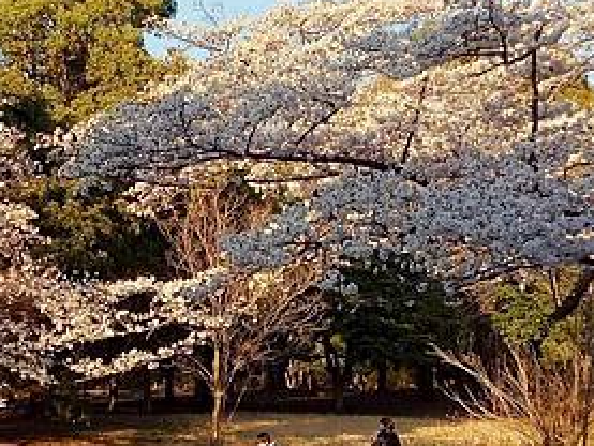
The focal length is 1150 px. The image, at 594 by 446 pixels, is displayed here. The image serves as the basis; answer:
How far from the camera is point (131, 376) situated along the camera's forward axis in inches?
1296

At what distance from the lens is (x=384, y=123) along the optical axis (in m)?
9.08

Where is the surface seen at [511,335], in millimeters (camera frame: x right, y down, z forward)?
(5746, 3020, 31403)

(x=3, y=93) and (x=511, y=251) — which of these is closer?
(x=511, y=251)

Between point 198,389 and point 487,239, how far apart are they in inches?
1253

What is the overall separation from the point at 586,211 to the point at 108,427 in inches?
888

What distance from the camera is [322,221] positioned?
356 inches

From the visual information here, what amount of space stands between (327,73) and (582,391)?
6925 mm

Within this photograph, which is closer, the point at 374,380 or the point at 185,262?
the point at 185,262

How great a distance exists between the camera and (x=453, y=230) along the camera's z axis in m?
7.47

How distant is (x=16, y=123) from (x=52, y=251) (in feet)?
8.30

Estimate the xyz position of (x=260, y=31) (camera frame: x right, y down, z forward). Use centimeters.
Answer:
(-34, -180, 1076)

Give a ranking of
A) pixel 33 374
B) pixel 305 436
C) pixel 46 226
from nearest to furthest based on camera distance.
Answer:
pixel 33 374, pixel 46 226, pixel 305 436

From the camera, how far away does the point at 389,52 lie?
8277 millimetres

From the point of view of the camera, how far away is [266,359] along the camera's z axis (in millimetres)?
26843

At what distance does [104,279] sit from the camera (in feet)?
72.2

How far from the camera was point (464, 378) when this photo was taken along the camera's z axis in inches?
1604

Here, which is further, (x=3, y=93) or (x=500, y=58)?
(x=3, y=93)

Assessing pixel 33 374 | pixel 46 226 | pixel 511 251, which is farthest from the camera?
pixel 46 226

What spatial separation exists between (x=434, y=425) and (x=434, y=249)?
23.3 metres

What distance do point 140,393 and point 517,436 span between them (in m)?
25.2

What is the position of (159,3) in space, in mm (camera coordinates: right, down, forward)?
(-2829, -4534, 23551)

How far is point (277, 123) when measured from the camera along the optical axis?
347 inches
